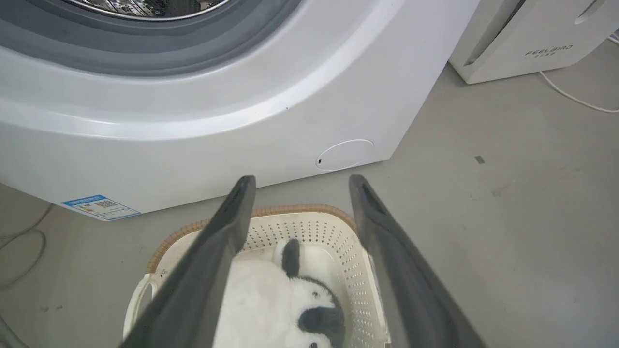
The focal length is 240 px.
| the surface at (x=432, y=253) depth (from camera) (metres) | 0.447 |
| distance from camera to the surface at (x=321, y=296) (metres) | 0.355 |
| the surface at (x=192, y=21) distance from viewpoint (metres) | 0.267 |
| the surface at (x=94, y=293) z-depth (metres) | 0.441 |
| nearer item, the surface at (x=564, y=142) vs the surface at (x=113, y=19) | surface at (x=113, y=19) |
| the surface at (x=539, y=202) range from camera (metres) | 0.484 |
